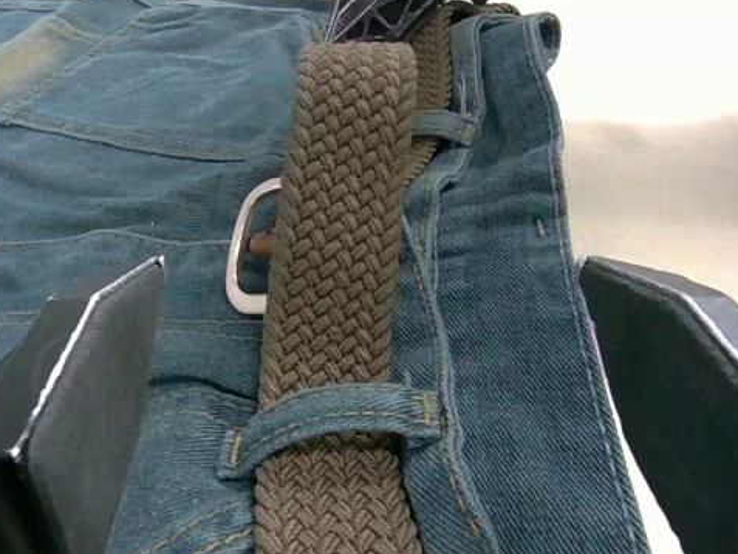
1. What is the distance between point x=351, y=310 and the metal buckle located at x=245, y=248, measured point to point, in centimetres? No need to be exact.
around 5 cm
2. I'd like to know the distance between point x=310, y=344 and point x=675, y=383. Use centimetres. No need to be exact.
around 10 cm
3. What distance is there between point x=706, y=36 and point x=720, y=372, in centimetres? No need to be exact.
around 29 cm
4. Quick check: how far is point x=710, y=438 from point x=528, y=163, in centimetres? No need to be exact.
around 15 cm
5. Checking: how far is the metal buckle located at x=245, y=248 from my camera right now, in centimetres? No need to be exact.
around 19 cm
6. Checking: how far is point x=706, y=36 from my camera right now, in centimetres? No need to be exact.
around 30 cm
7. Point x=310, y=344 — depth, in centimetres? No need to be exact.
around 16 cm
